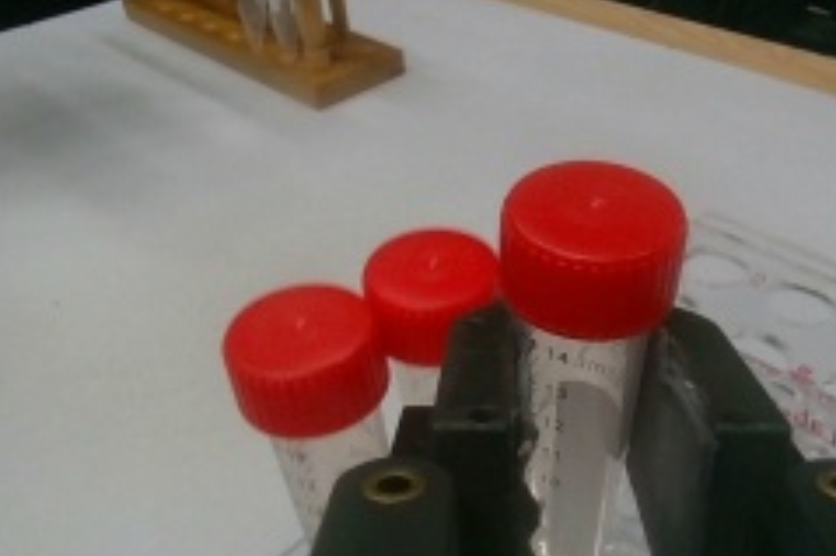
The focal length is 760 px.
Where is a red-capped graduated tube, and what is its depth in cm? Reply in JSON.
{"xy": [435, 267], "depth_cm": 9.2}
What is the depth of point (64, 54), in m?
0.514
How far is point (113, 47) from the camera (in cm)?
52.2
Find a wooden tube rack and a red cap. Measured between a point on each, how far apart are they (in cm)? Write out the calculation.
Wooden tube rack: at (341, 61), depth: about 45.2 cm
Red cap: at (592, 232), depth: about 7.3 cm
Difference in the image plane: about 18.3 cm
Depth difference = 45.2 - 7.3 = 37.9 cm
Distance = sqrt(difference in the image plane^2 + depth difference^2) = sqrt(18.3^2 + 37.9^2) = 42.1 cm
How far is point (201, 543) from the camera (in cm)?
22.4
